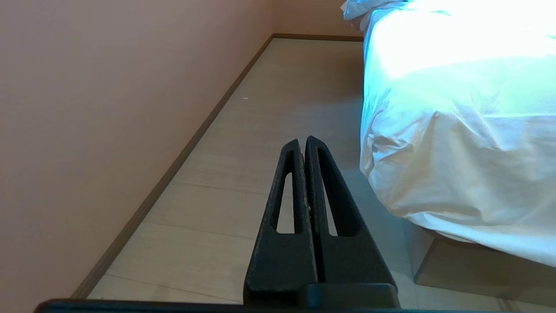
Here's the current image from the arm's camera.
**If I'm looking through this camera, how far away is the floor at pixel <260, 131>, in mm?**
approximately 1397mm

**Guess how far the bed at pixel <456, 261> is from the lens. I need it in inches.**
approximately 26.6in

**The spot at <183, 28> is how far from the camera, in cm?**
approximately 111.5cm

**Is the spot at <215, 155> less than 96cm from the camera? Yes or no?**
no

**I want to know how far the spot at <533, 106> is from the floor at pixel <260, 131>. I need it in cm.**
approximately 108.2cm

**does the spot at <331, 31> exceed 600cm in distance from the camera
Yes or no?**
no

